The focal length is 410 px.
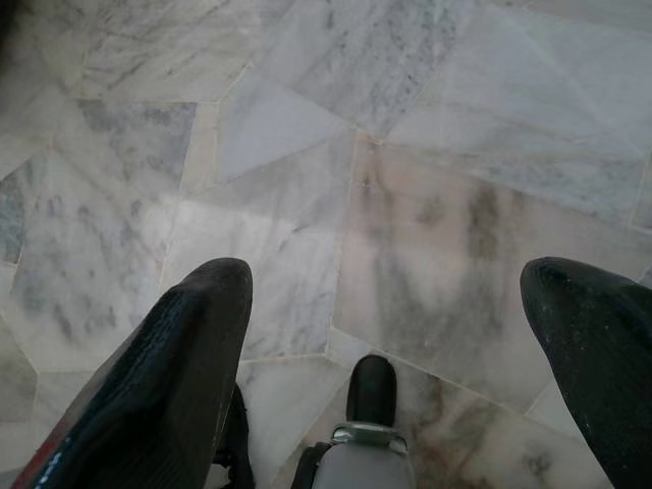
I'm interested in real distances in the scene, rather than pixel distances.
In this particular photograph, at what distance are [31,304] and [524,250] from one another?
0.886 m

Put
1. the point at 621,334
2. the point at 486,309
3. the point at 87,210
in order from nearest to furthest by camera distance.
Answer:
1. the point at 621,334
2. the point at 486,309
3. the point at 87,210

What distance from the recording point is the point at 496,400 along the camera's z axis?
24.16 inches

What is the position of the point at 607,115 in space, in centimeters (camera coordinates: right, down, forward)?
(45.9, -20.2, 66.5)

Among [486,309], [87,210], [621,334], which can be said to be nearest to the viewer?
[621,334]

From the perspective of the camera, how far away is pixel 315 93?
0.757 metres

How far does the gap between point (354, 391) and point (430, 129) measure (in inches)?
17.60

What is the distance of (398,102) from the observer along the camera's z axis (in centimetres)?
72.4

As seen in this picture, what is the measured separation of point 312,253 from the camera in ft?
2.289

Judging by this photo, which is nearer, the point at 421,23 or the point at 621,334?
the point at 621,334

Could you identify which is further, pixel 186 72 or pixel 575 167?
pixel 186 72

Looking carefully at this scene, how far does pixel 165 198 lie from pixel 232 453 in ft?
1.500

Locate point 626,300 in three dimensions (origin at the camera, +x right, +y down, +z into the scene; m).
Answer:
(0.050, 0.010, 0.068)

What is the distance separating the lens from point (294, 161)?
28.98 inches

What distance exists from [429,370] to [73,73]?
3.033 feet

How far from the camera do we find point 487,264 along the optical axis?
0.649 m

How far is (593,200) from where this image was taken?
0.644 metres

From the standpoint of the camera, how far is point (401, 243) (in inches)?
26.62

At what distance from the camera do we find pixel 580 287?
0.077 m

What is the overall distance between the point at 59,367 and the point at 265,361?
391mm

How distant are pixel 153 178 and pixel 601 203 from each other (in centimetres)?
77.3

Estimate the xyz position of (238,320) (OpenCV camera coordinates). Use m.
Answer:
(-0.019, 0.017, 0.090)
